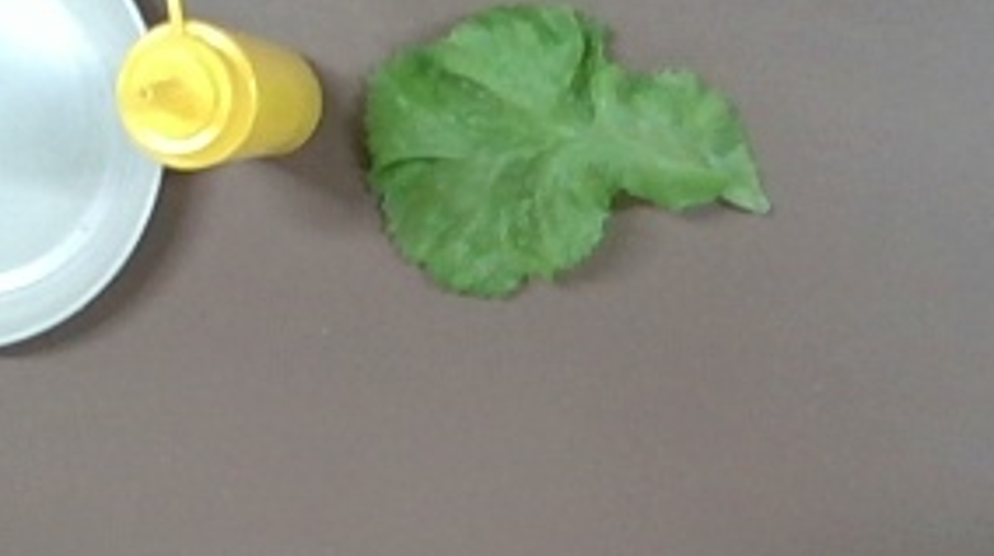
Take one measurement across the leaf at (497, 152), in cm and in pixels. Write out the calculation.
True size ≈ 14.4 cm
Opposite edges: (375, 192), (705, 85)
Size in the image = √((705 - 375)² + (192 - 85)²) = 347 px
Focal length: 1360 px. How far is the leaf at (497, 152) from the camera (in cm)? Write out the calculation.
Depth = focal length · true size / size in the image = 1360 · 14.4 / 347 = 56.4 cm
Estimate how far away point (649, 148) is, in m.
0.562
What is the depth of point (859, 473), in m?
0.596
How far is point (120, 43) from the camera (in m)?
0.567
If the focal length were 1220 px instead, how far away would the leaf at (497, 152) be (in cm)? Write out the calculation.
Depth = focal length · true size / size in the image = 1220 · 14.4 / 347 = 50.6 cm
